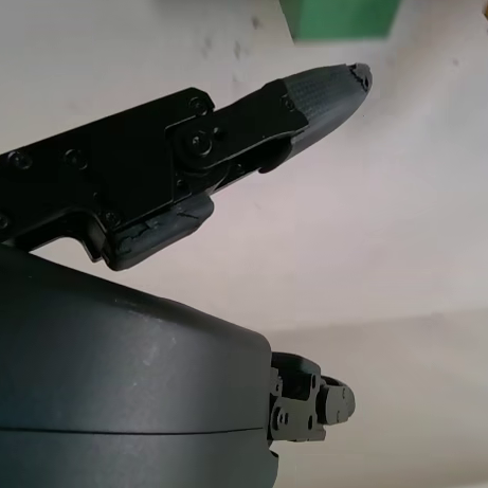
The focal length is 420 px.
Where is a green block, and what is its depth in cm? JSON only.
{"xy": [323, 8], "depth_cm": 19.0}
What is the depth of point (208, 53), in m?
0.256
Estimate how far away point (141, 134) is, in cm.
8.7
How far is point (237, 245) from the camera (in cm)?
45.1
